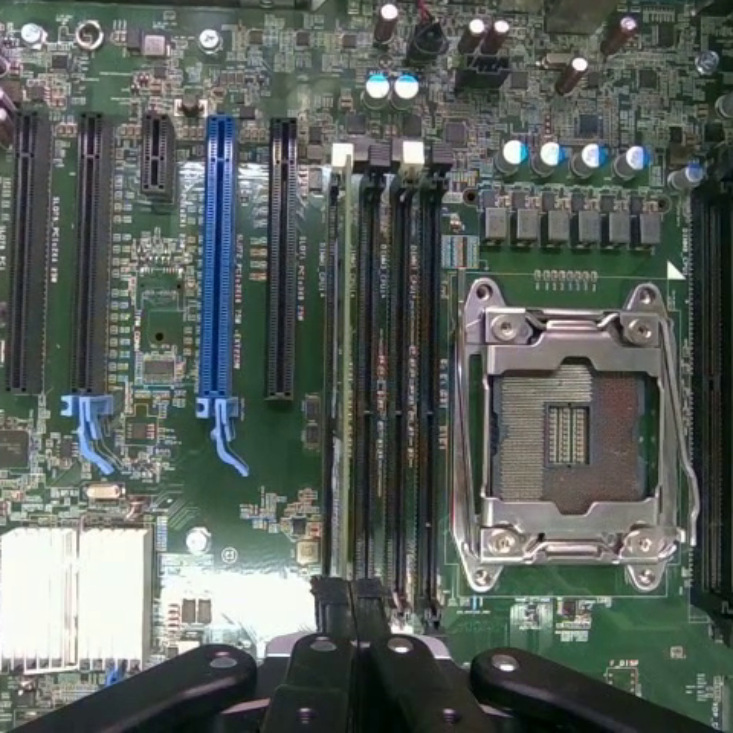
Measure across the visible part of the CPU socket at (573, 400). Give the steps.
Real size ≈ 8.3 cm
Opposite edges: (573, 311), (575, 563)
Apparent size = √((575 − 573)² + (563 − 311)²) = 252 px
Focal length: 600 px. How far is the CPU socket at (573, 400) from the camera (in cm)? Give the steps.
Depth = focal length × real size ÷ apparent size = 600 × 8.3 ÷ 252 = 19.8 cm
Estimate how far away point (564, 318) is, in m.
0.20
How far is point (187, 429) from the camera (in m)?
0.20
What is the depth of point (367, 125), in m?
0.20
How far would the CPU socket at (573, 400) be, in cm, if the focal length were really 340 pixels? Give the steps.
Depth = focal length × real size ÷ apparent size = 340 × 8.3 ÷ 252 = 11.2 cm
